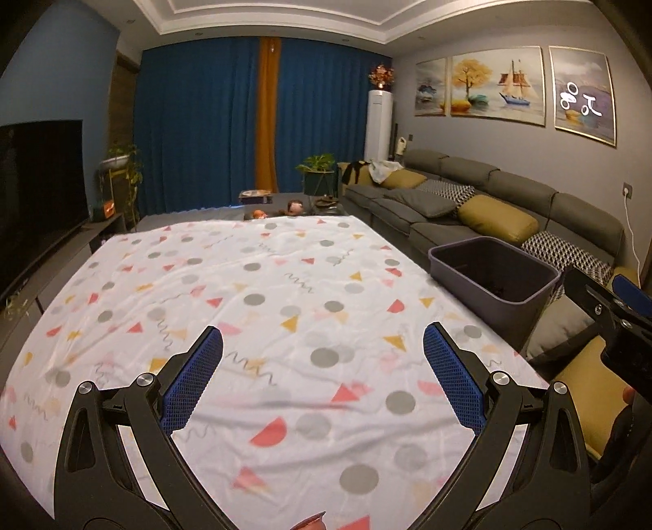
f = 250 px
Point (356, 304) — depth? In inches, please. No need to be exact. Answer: 15 in
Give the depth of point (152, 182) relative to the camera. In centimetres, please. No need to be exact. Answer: 265 cm
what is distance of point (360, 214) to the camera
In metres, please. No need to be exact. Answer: 2.49 m
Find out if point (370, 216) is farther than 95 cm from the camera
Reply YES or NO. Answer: YES
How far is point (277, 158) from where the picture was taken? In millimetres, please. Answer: 3103 mm
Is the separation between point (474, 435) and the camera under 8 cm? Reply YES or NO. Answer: NO
